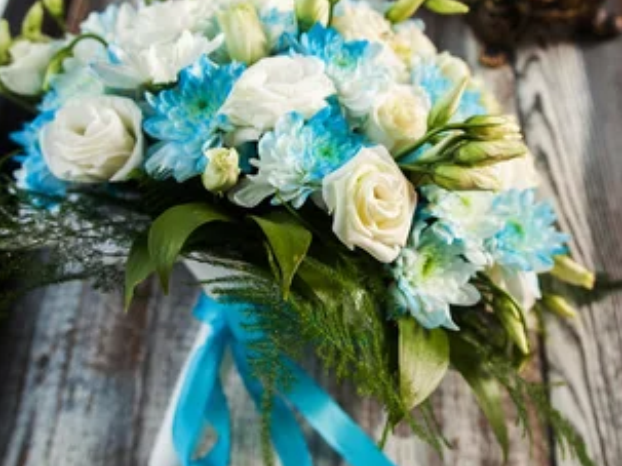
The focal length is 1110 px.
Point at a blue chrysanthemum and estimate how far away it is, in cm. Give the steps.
Position in the image: (300, 157)
Endpoints: (239, 202), (345, 122)
Size in pixels = √((345 − 239)² + (202 − 122)²) = 133 px
Physical size ≈ 5.7 cm
Depth = focal length × physical size / size in pixels = 1110 × 5.7 / 133 = 47.6 cm
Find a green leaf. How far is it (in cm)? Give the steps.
Position in the image: (483, 391)
Endpoints: (458, 337), (508, 458)
Size in pixels = √((508 − 458)² + (458 − 337)²) = 131 px
Physical size ≈ 6.3 cm
Depth = focal length × physical size / size in pixels = 1110 × 6.3 / 131 = 53.4 cm
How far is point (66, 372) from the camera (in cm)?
63.5
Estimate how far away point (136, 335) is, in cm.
64.9
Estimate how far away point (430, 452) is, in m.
0.610
